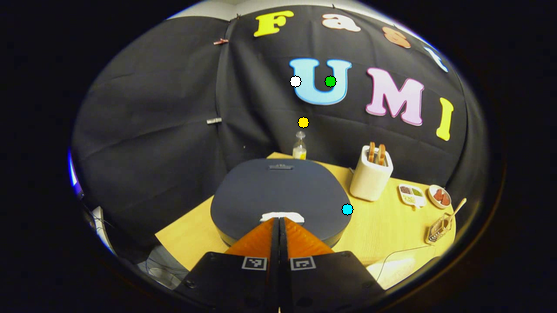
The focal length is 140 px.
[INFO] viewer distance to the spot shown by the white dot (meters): 0.651
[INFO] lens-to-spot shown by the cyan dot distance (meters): 0.165
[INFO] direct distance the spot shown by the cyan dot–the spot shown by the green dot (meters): 0.691
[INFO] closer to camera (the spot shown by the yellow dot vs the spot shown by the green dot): spot shown by the green dot
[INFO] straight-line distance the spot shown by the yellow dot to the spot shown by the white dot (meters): 0.268
